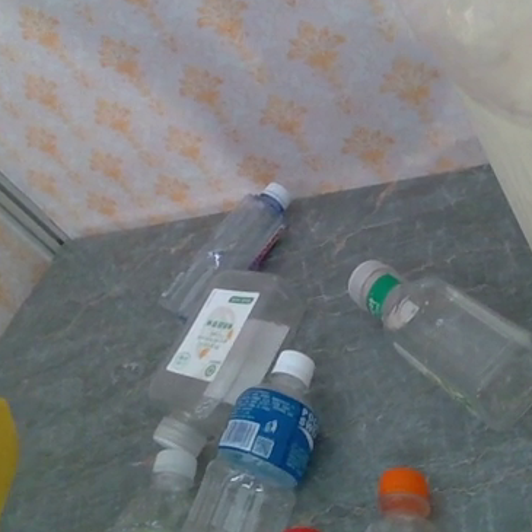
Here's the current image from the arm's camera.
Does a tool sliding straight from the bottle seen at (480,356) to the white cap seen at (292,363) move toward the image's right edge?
no

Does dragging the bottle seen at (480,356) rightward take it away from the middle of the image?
yes

